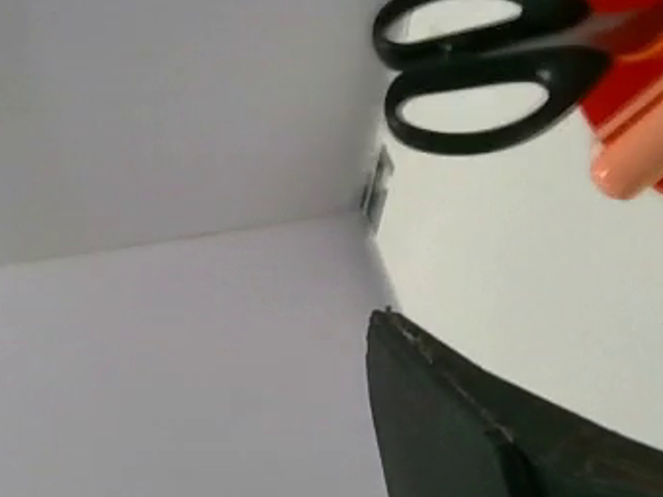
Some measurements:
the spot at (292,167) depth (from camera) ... 803 mm.
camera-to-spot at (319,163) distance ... 810 mm.
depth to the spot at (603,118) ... 271 mm.
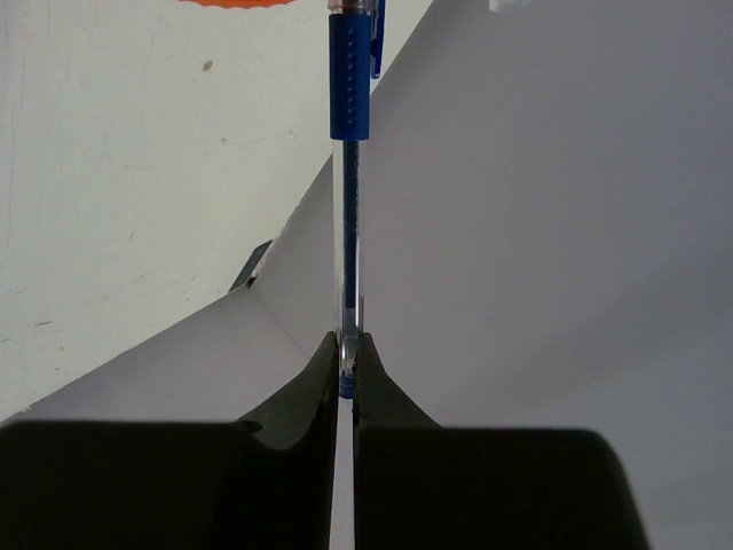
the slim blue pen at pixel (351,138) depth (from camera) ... 106 mm.
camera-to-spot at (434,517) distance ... 29 mm.
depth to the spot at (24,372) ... 373 mm.
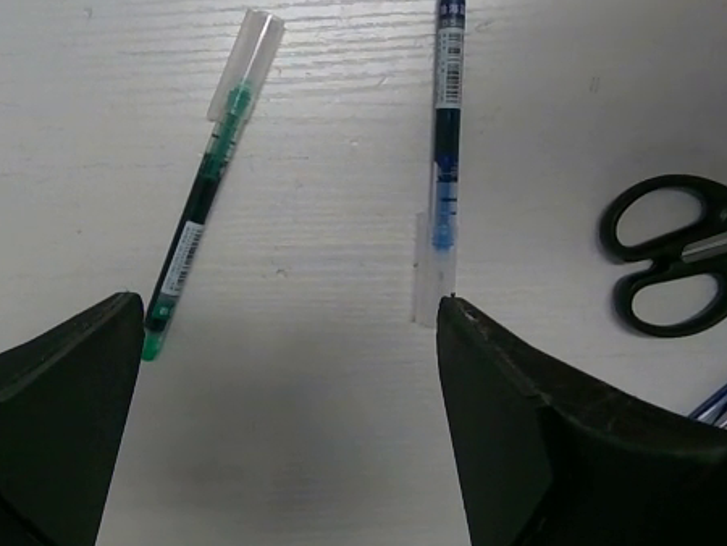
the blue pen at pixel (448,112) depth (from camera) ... 241 mm.
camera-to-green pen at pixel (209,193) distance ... 239 mm.
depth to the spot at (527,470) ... 89 mm.
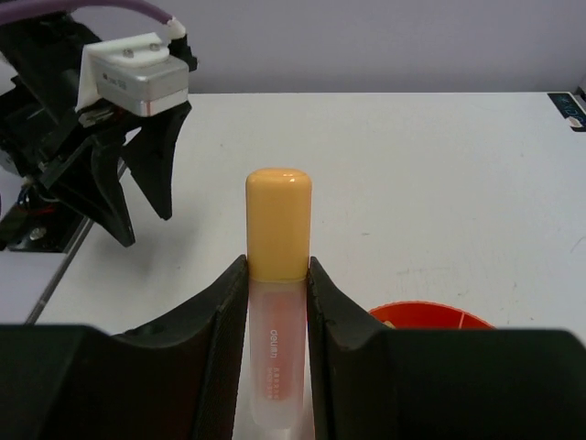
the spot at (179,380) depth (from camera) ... 56 mm.
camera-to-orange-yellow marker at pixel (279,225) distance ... 129 mm.
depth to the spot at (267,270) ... 135 mm.
